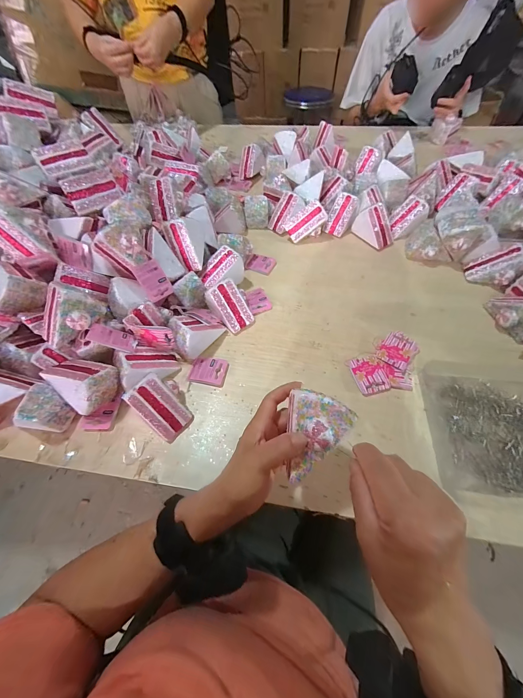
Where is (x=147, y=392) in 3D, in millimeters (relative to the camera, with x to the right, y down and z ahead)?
(-151, 58, 348)

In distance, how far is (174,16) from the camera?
0.718 meters

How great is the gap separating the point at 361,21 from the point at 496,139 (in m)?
1.239

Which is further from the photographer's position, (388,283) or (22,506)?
(22,506)

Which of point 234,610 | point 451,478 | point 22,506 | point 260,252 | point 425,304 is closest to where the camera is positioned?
point 234,610

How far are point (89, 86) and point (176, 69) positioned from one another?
128.8 centimetres

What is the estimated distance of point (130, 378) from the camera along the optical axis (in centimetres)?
36.5

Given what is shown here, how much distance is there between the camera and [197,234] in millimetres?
456

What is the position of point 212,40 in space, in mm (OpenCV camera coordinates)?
(-269, -1699, 1445)

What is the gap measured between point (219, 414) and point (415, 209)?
590 millimetres

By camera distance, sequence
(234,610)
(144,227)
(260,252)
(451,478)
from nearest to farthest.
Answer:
(234,610)
(451,478)
(144,227)
(260,252)

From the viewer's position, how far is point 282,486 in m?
0.335

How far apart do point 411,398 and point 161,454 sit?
1.227ft

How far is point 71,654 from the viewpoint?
7.86 inches

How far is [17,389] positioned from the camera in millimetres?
349

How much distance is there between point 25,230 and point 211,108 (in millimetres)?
977

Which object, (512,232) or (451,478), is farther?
(512,232)

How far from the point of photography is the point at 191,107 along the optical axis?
96.7cm

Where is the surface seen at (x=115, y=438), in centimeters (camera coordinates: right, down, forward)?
(-20.4, 12.5, 36.7)

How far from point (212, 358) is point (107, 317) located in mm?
170

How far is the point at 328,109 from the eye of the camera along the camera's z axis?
1689mm

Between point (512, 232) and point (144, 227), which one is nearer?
point (144, 227)

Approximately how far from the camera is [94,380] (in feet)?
1.111
